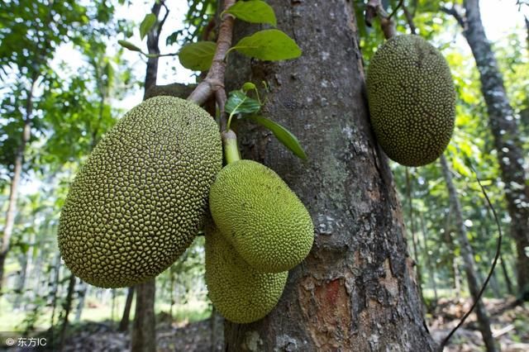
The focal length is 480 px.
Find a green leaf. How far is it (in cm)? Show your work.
Position in the image: (269, 45)
Opposite edges: (231, 48), (300, 49)
Span in pixels = √((300 - 231)² + (49 - 48)²) = 69 px
Actual span ≈ 13.8 cm
Distance = focal length · actual span / span in pixels = 480 · 13.8 / 69 = 96.0 cm
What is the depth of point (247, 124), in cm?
101.2
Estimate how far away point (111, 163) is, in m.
0.802
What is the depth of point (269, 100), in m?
1.012
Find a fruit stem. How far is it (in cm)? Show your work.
Position in the image: (231, 146)
Opposite edges: (228, 130), (233, 162)
Span in pixels = √((233 - 228)² + (162 - 130)²) = 32 px
Actual span ≈ 6.4 cm
Distance = focal length · actual span / span in pixels = 480 · 6.4 / 32 = 96.0 cm
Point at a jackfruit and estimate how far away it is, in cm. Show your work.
Position in the image: (140, 194)
Opposite edges: (84, 280), (197, 107)
Span in pixels = √((197 - 84)² + (280 - 107)²) = 207 px
Actual span ≈ 34.2 cm
Distance = focal length · actual span / span in pixels = 480 · 34.2 / 207 = 79.3 cm
